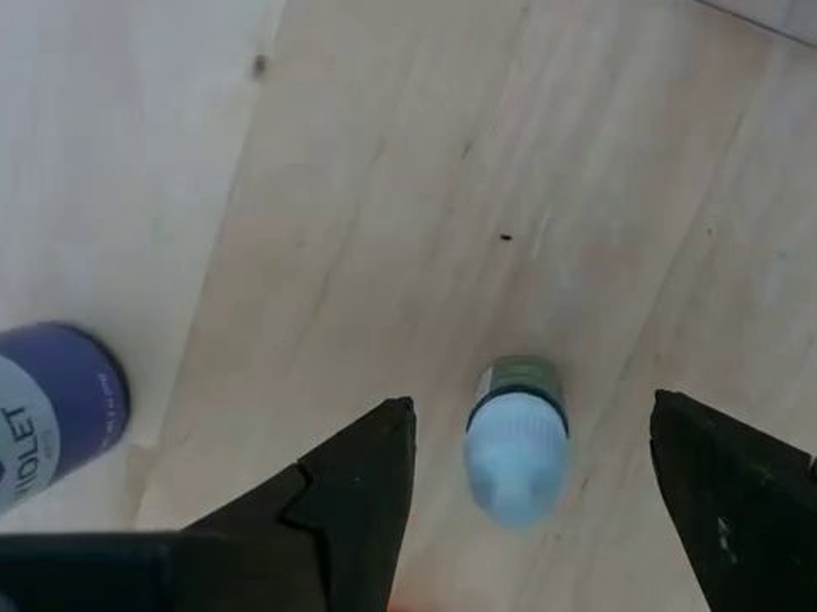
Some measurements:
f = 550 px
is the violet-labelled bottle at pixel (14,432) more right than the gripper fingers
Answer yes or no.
No.

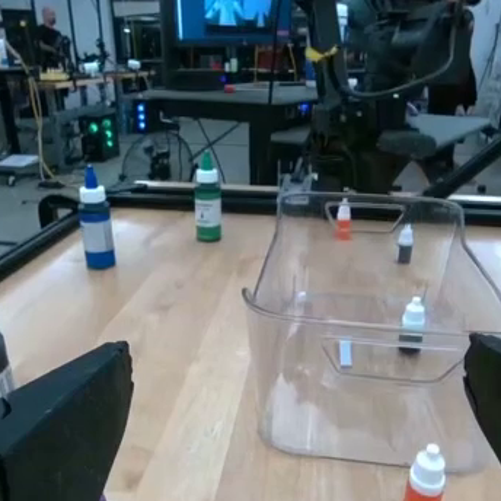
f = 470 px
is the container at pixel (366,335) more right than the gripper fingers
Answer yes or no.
Yes.

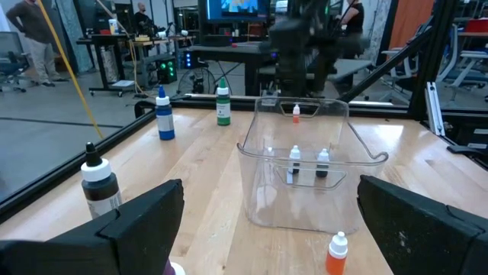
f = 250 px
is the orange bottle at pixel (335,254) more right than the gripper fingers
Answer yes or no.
Yes.

